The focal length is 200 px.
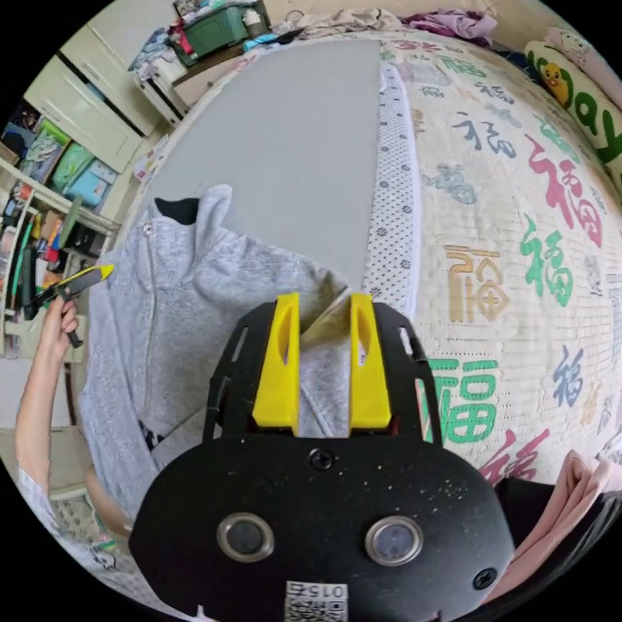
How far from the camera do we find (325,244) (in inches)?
7.55

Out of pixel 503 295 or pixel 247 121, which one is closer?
pixel 503 295

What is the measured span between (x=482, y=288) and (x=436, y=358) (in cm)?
8.3

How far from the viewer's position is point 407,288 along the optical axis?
6.72 inches

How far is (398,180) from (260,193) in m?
0.163

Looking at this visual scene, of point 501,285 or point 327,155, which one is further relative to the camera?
point 327,155

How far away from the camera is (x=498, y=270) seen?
149 mm

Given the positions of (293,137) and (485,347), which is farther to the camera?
(293,137)

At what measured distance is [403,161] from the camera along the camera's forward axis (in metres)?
0.185

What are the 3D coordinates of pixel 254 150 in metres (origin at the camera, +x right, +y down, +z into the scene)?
(-0.087, -0.235, 0.239)

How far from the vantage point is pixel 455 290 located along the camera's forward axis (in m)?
0.161

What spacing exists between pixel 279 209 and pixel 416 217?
0.148 m

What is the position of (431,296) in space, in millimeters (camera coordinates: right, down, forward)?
(110, -13, 167)

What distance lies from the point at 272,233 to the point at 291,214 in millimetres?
29

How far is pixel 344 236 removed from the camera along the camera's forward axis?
189 mm

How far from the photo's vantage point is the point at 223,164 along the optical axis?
0.248 meters

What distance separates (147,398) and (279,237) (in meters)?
0.264

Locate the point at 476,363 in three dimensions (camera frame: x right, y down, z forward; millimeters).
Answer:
(151, 51, 148)

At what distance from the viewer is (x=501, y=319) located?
14.4cm

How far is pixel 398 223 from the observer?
0.585ft

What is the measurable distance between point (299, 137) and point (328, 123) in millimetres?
50
